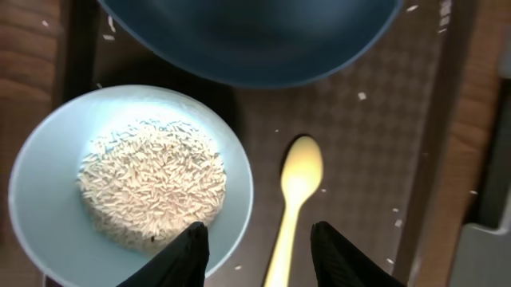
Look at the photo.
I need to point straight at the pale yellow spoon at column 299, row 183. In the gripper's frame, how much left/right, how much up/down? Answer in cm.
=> It's 3.4 cm right and 4.6 cm down.
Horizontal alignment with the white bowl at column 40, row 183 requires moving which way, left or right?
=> Left.
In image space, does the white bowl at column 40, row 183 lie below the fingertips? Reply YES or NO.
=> NO.
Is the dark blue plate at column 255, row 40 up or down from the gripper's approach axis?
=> The gripper should go up.
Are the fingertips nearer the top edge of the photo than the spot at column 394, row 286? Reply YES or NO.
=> YES.
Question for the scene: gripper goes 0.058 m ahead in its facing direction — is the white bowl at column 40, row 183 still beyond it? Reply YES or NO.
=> NO
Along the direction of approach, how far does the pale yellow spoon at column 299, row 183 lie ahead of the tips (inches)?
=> Roughly 3.9 in.
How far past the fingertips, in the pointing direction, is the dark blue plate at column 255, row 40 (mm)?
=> Looks like 127 mm.
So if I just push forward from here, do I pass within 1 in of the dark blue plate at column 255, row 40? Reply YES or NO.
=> NO
